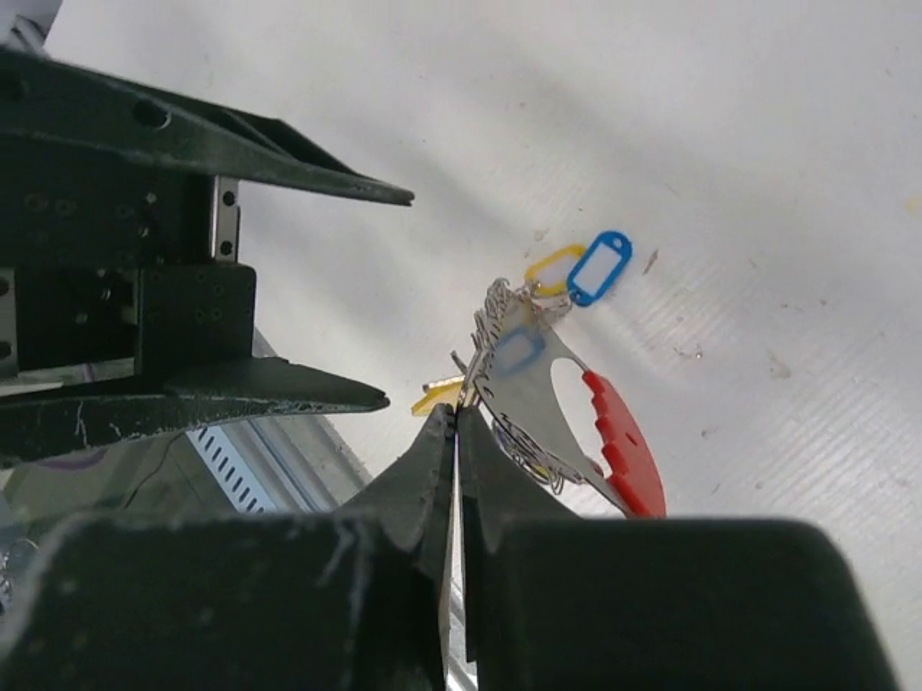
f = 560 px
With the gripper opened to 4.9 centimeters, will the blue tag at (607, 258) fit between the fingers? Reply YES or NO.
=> YES.
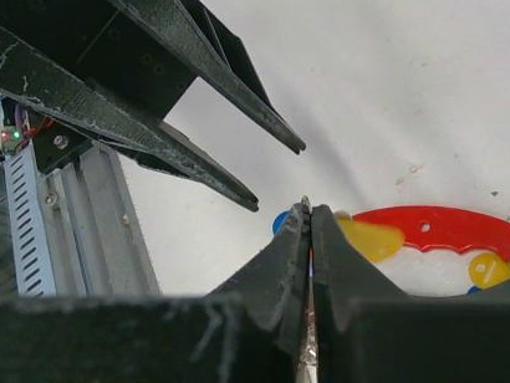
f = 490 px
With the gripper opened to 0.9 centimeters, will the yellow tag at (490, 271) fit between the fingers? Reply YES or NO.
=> NO.
